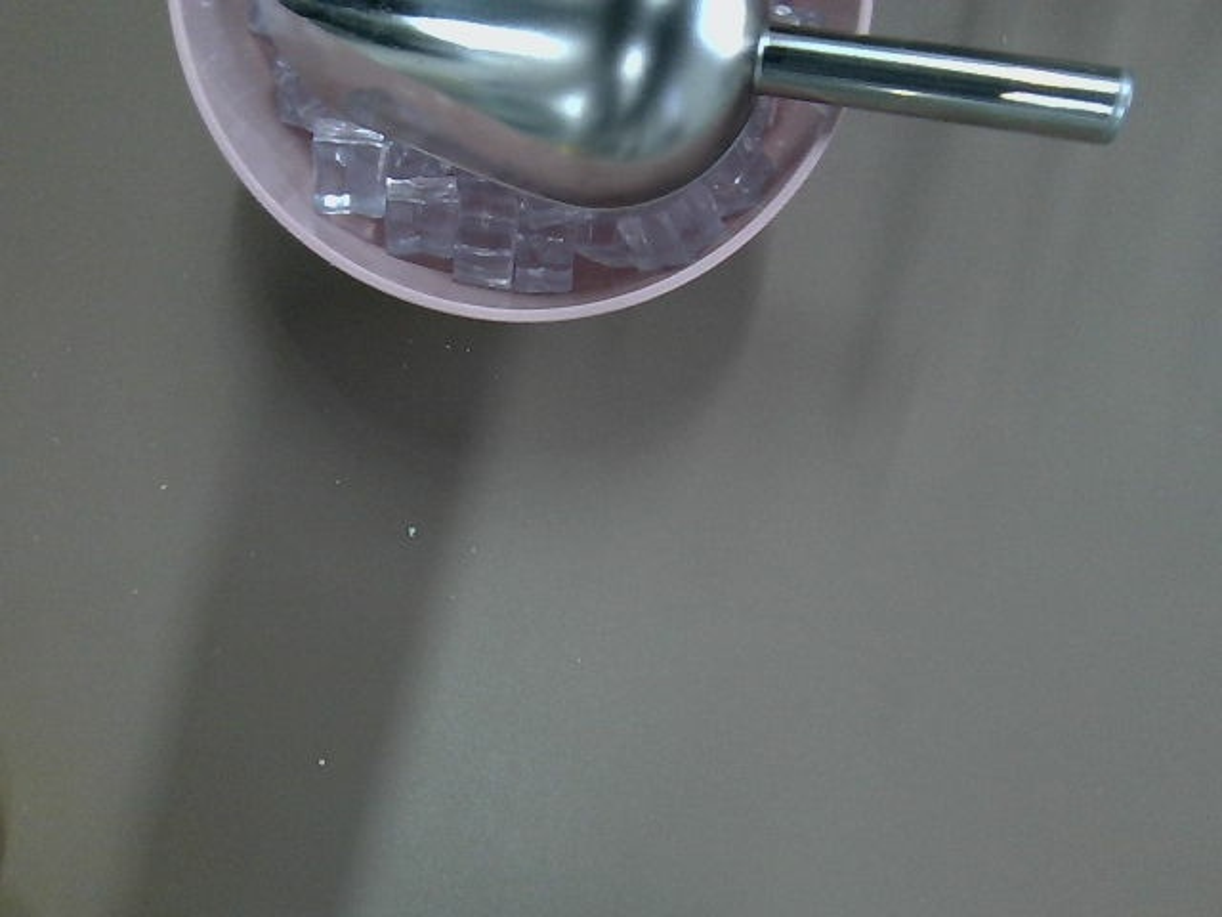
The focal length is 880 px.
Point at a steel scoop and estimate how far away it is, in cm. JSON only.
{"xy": [592, 104], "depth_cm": 24.0}
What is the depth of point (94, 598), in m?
0.346
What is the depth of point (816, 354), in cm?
34.6
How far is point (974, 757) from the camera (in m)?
0.353
